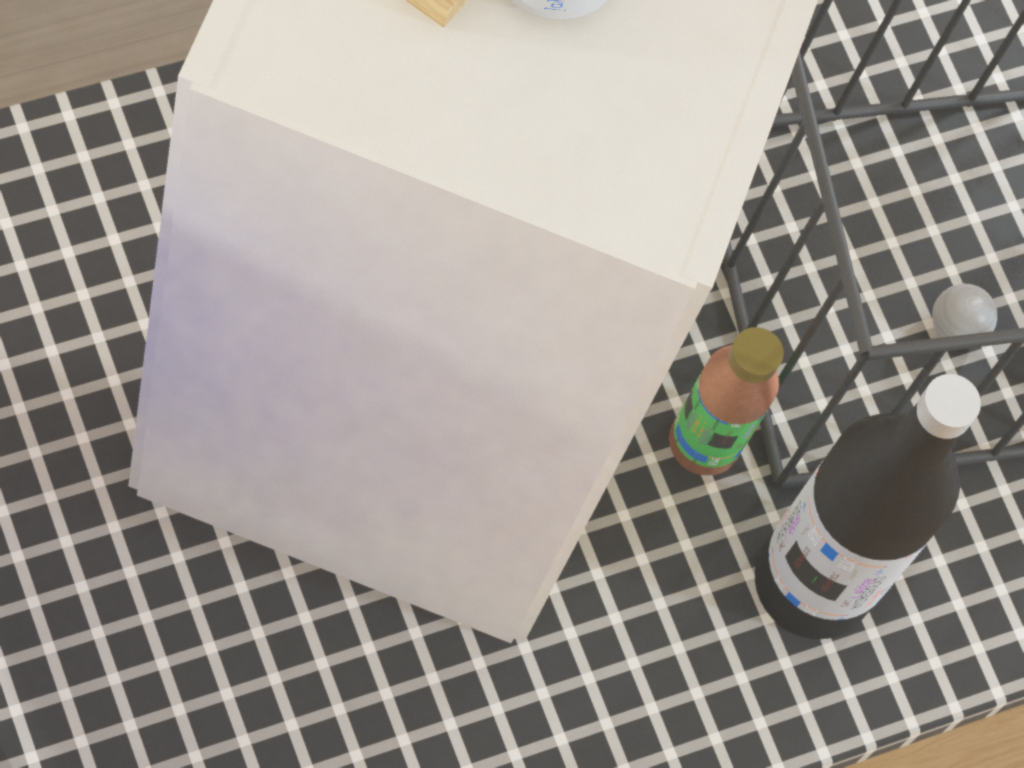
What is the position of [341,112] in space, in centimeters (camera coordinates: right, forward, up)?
(-7.6, 139.3, 12.2)

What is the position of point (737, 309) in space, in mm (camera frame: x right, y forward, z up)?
(143, 1972, 47)

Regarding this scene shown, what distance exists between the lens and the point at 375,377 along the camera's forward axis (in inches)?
62.81

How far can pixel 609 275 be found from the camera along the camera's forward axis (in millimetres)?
1405

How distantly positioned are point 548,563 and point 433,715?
16.1 centimetres

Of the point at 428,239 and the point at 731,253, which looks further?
the point at 731,253

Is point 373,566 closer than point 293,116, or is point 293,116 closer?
point 293,116

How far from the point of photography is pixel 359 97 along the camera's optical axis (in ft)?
4.585

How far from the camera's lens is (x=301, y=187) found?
1.434 m

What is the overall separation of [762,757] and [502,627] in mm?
176

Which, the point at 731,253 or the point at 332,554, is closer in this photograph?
the point at 332,554

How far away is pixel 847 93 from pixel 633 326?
1.999ft

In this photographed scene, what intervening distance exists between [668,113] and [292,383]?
1.031 ft

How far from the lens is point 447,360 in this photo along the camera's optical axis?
1.546 m

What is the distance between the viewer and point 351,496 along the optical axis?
1.753 m

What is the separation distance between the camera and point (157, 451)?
179.6 cm

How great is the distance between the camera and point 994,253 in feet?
6.644
